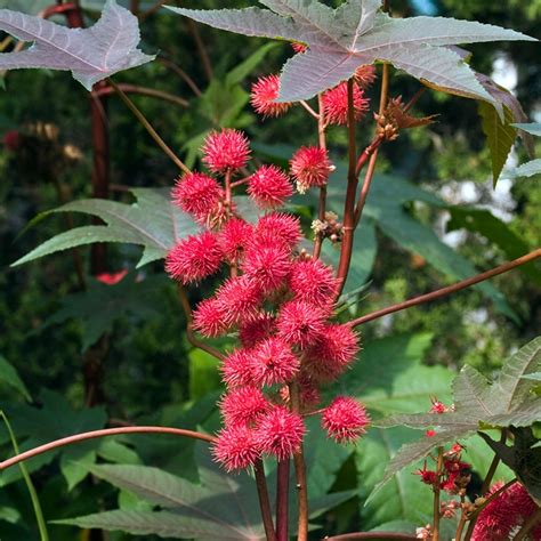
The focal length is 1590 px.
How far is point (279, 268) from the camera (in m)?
0.709
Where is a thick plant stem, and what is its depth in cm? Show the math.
Pixel: (348, 198)
Edges: (339, 296), (353, 81)
Span in pixels = √((353 - 339)² + (296 - 81)²) = 215 px
Actual span ≈ 10.1 cm
Depth = focal length × actual span / span in pixels = 1590 × 10.1 / 215 = 74.7 cm
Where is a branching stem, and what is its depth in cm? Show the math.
Pixel: (148, 127)
Edges: (108, 78), (186, 172)
Span in pixels = √((186 - 108)² + (172 - 78)²) = 122 px
Actual span ≈ 5.9 cm
Depth = focal length × actual span / span in pixels = 1590 × 5.9 / 122 = 76.9 cm
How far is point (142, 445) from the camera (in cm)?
111.9
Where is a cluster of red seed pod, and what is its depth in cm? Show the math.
Pixel: (264, 305)
Edges: (227, 129), (293, 451)
Span in pixels = √((293 - 227)² + (451 - 129)²) = 329 px
Actual span ≈ 14.8 cm
Depth = focal length × actual span / span in pixels = 1590 × 14.8 / 329 = 71.5 cm
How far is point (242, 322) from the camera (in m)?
0.724
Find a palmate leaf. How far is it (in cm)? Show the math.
Pixel: (123, 225)
Edges: (14, 264), (190, 218)
Span in pixels = √((190 - 14)² + (264 - 218)²) = 182 px
Actual span ≈ 11.1 cm
Depth = focal length × actual span / span in pixels = 1590 × 11.1 / 182 = 97.0 cm
